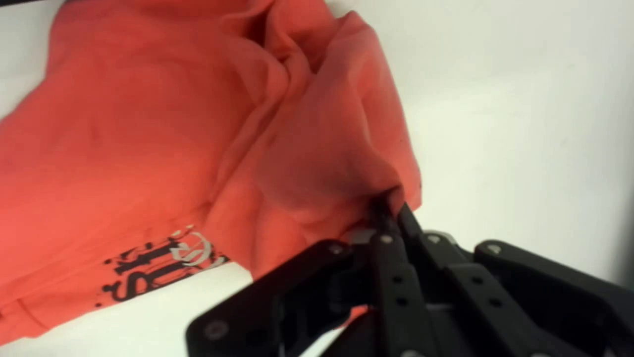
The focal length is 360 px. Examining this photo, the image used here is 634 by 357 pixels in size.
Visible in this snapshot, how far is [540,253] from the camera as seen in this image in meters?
0.316

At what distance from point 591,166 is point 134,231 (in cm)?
33.7

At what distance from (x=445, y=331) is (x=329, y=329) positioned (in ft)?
0.138

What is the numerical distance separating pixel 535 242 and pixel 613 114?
0.377ft

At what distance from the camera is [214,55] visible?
202mm

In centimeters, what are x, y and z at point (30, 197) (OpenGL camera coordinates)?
(-15.5, -0.9, -19.5)

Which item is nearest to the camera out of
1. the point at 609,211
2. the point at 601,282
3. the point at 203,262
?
the point at 601,282

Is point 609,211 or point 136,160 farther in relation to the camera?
point 609,211

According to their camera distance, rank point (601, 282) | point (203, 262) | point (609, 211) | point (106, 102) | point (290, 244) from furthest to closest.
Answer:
point (609, 211)
point (203, 262)
point (106, 102)
point (290, 244)
point (601, 282)

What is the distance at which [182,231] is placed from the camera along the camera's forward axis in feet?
0.747

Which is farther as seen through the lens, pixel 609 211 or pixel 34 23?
pixel 609 211

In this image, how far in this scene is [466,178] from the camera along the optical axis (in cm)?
27.2

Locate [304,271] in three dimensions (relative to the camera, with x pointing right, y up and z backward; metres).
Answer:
(-0.004, -0.027, -0.108)

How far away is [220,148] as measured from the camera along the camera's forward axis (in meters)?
0.207

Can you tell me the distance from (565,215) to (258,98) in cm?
27.1

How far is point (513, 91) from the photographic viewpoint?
0.828 ft

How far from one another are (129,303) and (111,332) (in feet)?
0.101

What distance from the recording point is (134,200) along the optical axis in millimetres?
206

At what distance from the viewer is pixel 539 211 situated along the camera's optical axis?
0.297 m

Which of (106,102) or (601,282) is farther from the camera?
(106,102)

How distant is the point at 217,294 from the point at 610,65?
32.5cm

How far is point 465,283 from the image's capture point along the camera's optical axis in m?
0.096

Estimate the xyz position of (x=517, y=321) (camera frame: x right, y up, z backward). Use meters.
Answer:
(0.044, -0.031, -0.080)
